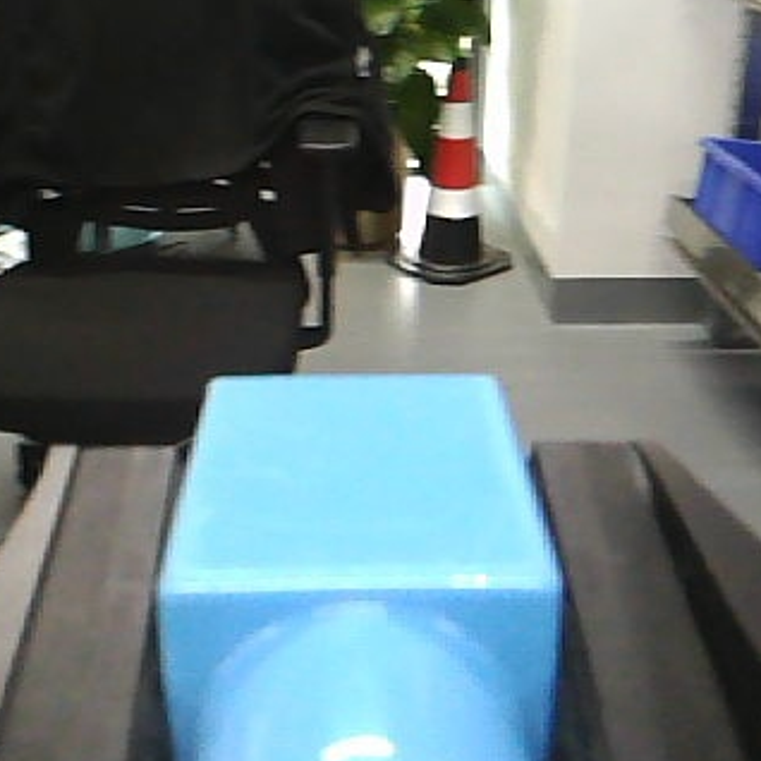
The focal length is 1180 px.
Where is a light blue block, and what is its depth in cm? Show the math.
Position in the image: (355, 606)
Edge pixels: (159, 599), (563, 599)
Apparent size = 563 − 159 = 404 px
Actual size ≈ 2.9 cm
Depth = focal length × actual size ÷ apparent size = 1180 × 2.9 ÷ 404 = 8.5 cm
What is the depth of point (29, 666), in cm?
8.1
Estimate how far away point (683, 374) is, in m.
2.37
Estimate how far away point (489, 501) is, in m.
0.10
